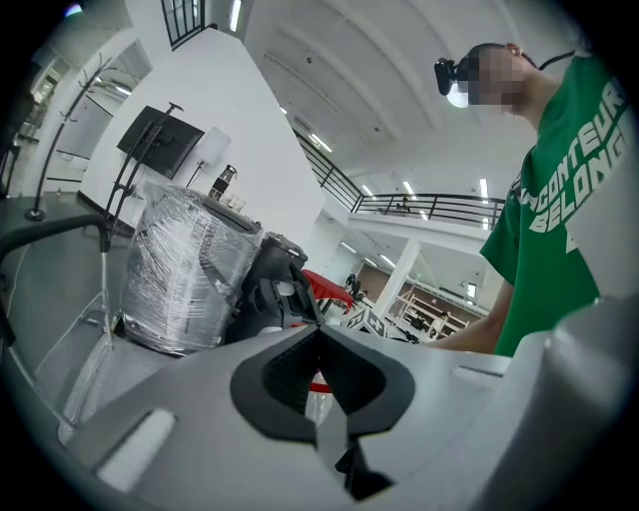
i need the depth for the spot at (x=314, y=215)
Roughly is fine. Reply in plain English. The spot at (x=314, y=215) has a depth from the camera of 2.6 meters.
The spot at (x=437, y=175): less than 8 meters from camera? yes
Compute the depth of the spot at (x=296, y=167) in camera coordinates. Roughly is fine. Reply in plain English. In this image, the depth of the spot at (x=296, y=167) is roughly 2.2 meters.
Tell me which of the spot at (x=288, y=278) and the spot at (x=288, y=159) is more distant from the lens. Reply in plain English. Measured from the camera, the farther of the spot at (x=288, y=278) and the spot at (x=288, y=159) is the spot at (x=288, y=159).
Work out how far the spot at (x=255, y=282) is from the camera's viewpoint. Roughly is fine. Reply in plain English. Judging by eye, the spot at (x=255, y=282) is 1.6 meters from the camera.
From where this photo was taken, how far away is the spot at (x=302, y=128)? Roughly is fine. Reply in plain English. The spot at (x=302, y=128) has a depth from the camera of 5.5 meters.
